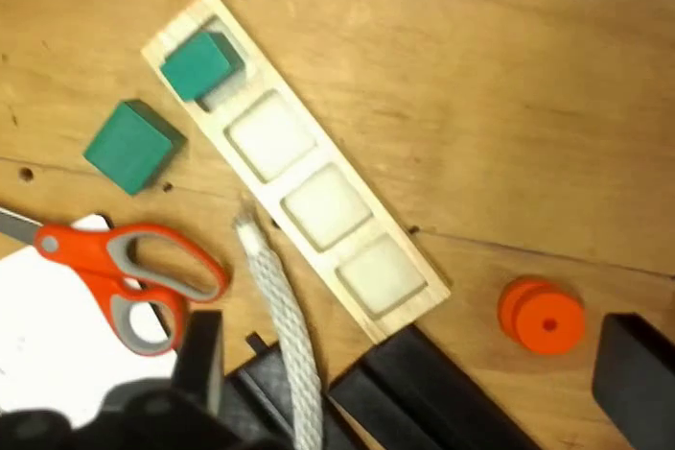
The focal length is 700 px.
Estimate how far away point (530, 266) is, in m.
0.394
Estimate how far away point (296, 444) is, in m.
0.421
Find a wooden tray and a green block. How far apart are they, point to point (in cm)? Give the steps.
Wooden tray: pixel (301, 168), depth ≈ 39.7 cm
Green block: pixel (199, 65), depth ≈ 37.3 cm
Difference in the image plane ≈ 7.5 cm
Depth difference = 39.7 - 37.3 = 2.4 cm
Distance = sqrt(difference in the image plane^2 + depth difference^2) = sqrt(7.5^2 + 2.4^2) = 7.9 cm
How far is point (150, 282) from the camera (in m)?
0.430
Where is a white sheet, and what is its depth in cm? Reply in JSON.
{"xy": [38, 317], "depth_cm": 45.6}
